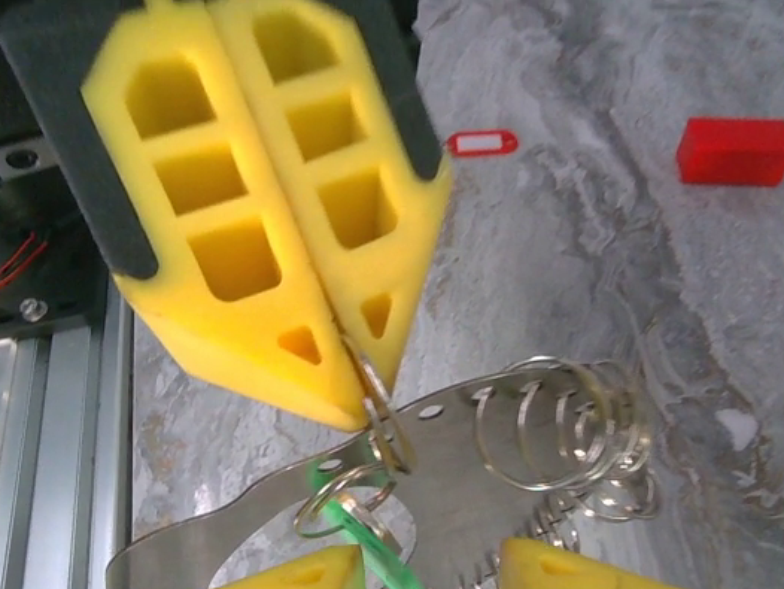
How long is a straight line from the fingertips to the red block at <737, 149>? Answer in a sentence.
The red block at <737, 149> lies roughly 348 mm from the fingertips.
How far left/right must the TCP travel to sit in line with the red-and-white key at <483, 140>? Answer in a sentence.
To line the gripper up with the red-and-white key at <483, 140>, it needs to move 40 mm to the right.
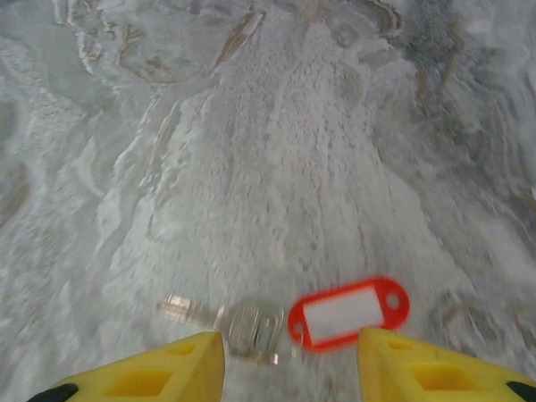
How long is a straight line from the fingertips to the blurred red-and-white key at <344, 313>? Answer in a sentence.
The blurred red-and-white key at <344, 313> lies roughly 51 mm from the fingertips.
